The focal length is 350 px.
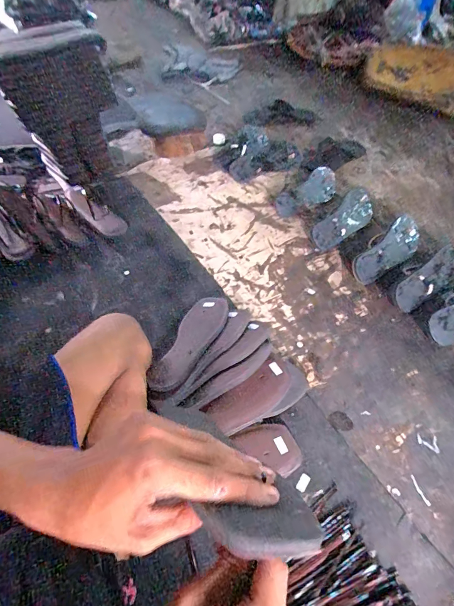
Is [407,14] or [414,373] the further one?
[407,14]

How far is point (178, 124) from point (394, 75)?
2.949 ft

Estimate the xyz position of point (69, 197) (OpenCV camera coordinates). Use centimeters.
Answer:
(-40.8, -27.5, 91.6)

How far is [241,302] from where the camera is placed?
772 mm

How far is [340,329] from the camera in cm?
73.6

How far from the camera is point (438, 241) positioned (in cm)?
89.1

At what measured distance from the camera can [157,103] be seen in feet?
3.929

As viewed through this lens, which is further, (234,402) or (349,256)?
(349,256)

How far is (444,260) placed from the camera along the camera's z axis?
2.621 feet

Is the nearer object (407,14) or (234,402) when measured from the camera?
(234,402)

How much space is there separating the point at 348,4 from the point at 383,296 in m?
1.525

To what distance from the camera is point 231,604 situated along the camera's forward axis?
22.8 cm

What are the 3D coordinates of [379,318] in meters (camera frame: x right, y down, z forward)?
(0.326, 0.033, 0.753)

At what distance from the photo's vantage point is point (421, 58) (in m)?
1.431

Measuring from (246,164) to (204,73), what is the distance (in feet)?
2.594

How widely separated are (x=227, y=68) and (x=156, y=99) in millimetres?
505

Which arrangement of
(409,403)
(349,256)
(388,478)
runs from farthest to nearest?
(349,256) → (409,403) → (388,478)

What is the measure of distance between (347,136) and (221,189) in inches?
20.25

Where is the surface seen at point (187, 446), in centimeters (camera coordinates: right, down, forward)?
(-2.8, 10.3, 25.4)

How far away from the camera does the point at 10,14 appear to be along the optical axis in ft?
4.715

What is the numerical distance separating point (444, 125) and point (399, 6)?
80.0 cm

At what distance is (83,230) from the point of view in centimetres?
86.0

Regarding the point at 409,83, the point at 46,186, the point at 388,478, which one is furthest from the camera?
the point at 409,83
